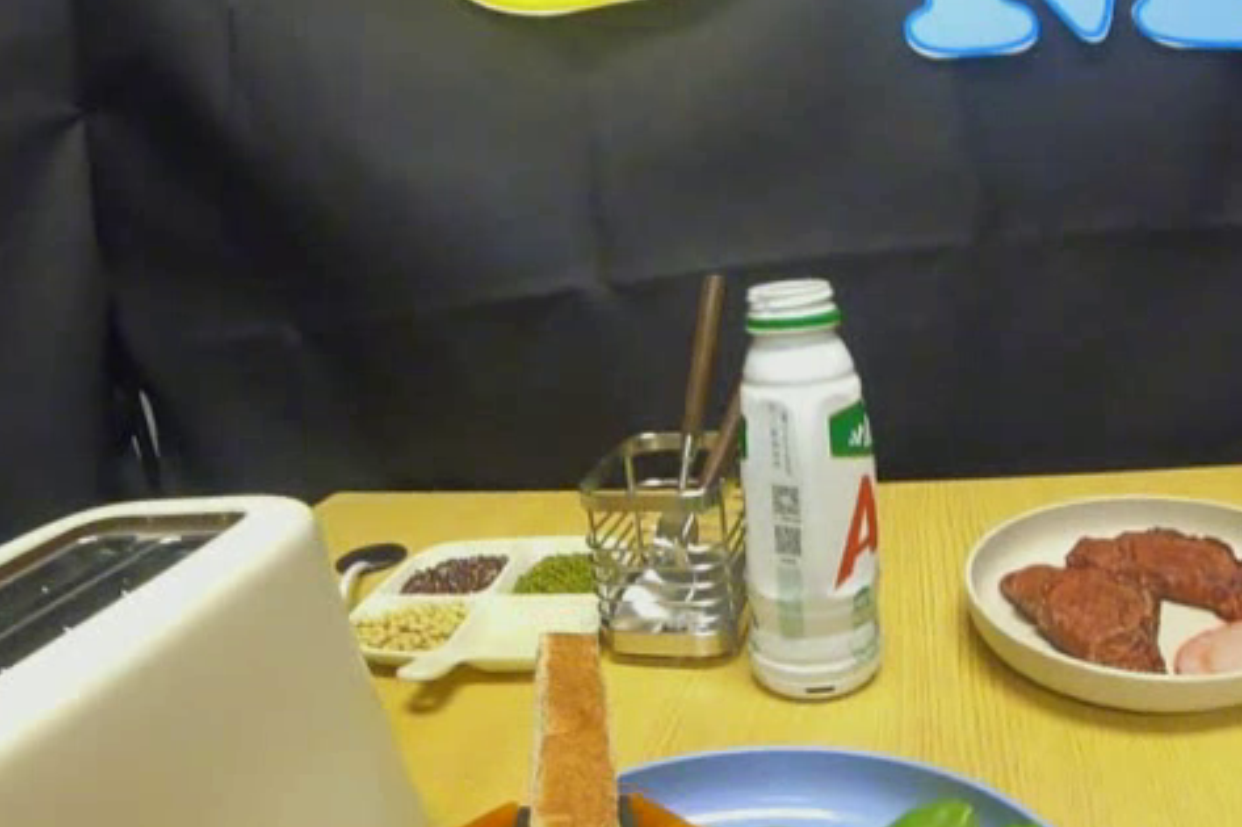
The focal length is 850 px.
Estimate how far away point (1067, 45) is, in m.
0.54
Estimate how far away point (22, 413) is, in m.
0.76
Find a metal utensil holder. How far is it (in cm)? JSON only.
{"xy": [665, 542], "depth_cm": 42.0}
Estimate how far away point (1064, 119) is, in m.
0.56
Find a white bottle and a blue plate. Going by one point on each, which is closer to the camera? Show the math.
White bottle: pixel (810, 502), depth ≈ 33.7 cm
Blue plate: pixel (810, 786), depth ≈ 28.2 cm
Compare the depths: 28.2 < 33.7
Answer: blue plate
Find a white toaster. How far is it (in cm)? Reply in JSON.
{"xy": [35, 765], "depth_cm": 12.5}
